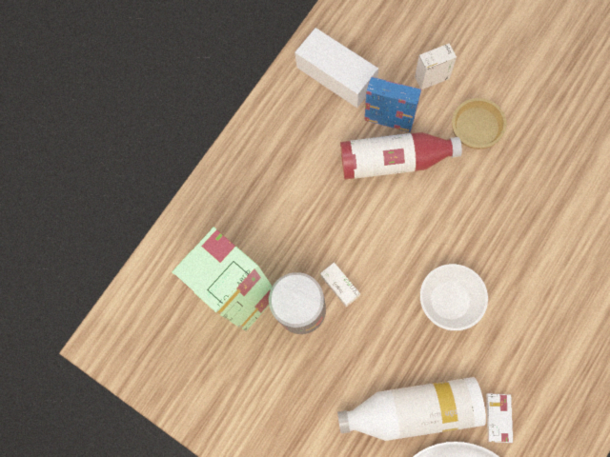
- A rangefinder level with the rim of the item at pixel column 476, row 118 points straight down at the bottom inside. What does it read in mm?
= 16
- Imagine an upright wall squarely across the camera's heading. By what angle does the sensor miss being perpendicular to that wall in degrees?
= 15
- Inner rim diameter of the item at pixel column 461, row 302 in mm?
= 89
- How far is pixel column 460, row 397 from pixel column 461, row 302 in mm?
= 149
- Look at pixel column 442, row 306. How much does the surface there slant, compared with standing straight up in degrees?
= 90
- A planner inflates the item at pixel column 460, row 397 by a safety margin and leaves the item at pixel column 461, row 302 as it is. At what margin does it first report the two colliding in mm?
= 66
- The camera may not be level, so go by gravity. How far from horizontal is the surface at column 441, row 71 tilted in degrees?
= 90
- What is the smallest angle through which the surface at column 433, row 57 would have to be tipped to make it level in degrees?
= 0
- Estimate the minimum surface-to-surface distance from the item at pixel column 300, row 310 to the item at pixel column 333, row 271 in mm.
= 17
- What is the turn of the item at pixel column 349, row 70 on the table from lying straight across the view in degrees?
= 38
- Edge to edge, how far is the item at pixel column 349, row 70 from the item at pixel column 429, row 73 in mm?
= 62
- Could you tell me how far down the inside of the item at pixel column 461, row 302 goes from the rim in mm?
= 32
